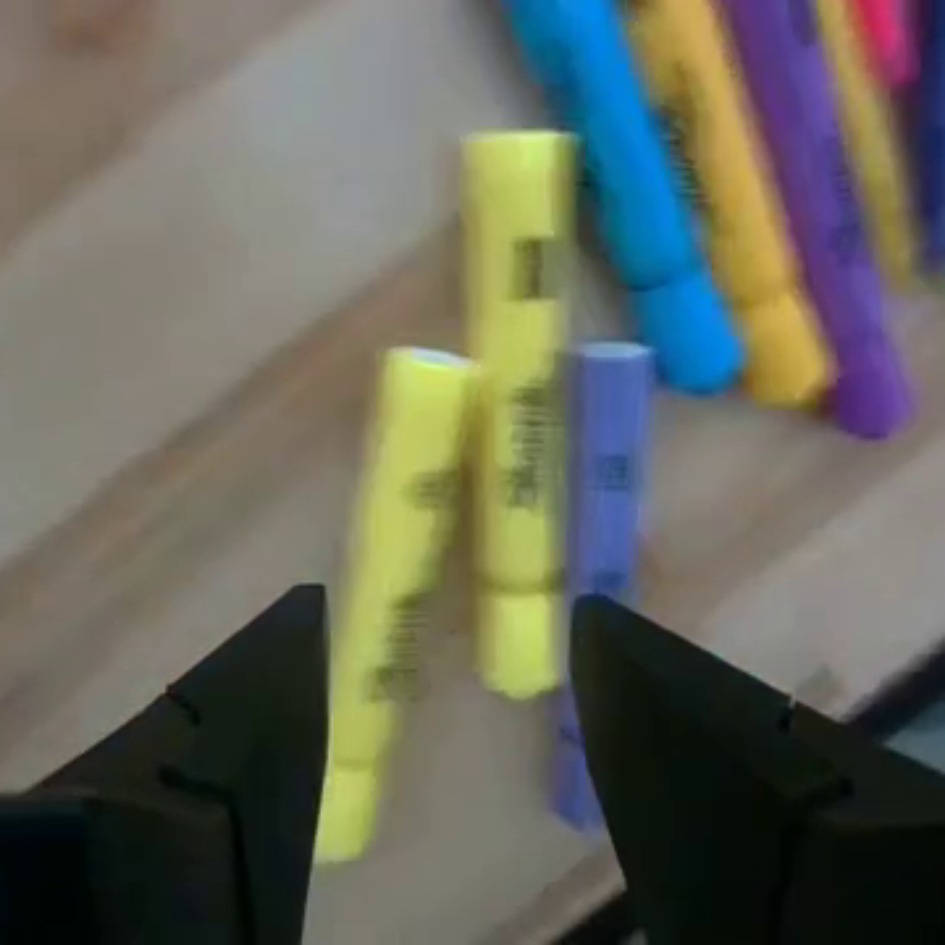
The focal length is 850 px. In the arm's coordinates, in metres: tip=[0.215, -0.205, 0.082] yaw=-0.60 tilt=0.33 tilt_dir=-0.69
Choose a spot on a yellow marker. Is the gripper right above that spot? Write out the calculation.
Yellow marker: at (418, 423)
Where the gripper would land: (316, 444)
Gap right in the picture: about 0.016 m
Gap up in the picture: about 0.009 m
Picture right, in the arm's axes = (cos(yaw), sin(yaw)) = (cos(-0.60), sin(-0.60)) = (0.825, -0.565)
Picture up, in the arm's axes = (-sin(yaw), cos(yaw)) = (0.565, 0.825)
Move = gap right * picture right + gap up * picture up = 0.016 * (0.825, -0.565) + 0.009 * (0.565, 0.825) = (0.018, -0.002) m
Goal = tip + move = (0.215, -0.205) + (0.018, -0.002) = (0.233, -0.207) m
Distance to move = sqrt(0.018^2 + (-0.002)^2) = 0.018 m
Lined up (within 0.02 m)? 0.018 < 0.02, so yes
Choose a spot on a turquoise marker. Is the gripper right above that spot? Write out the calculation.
Turquoise marker: at (623, 129)
Where the gripper would land: (316, 444)
Gap right in the picture: about 0.055 m
Gap up in the picture: about 0.061 m
Picture right, in the arm's axes = (cos(yaw), sin(yaw)) = (cos(-0.60), sin(-0.60)) = (0.825, -0.565)
Picture up, in the arm's axes = (-sin(yaw), cos(yaw)) = (0.565, 0.825)
Move = gap right * picture right + gap up * picture up = 0.055 * (0.825, -0.565) + 0.061 * (0.565, 0.825) = (0.080, 0.019) m
Goal = tip + move = (0.215, -0.205) + (0.080, 0.019) = (0.295, -0.186) m
Distance to move = sqrt(0.080^2 + 0.019^2) = 0.082 m
Lined up (within 0.02 m)? 0.082 >= 0.02, so no
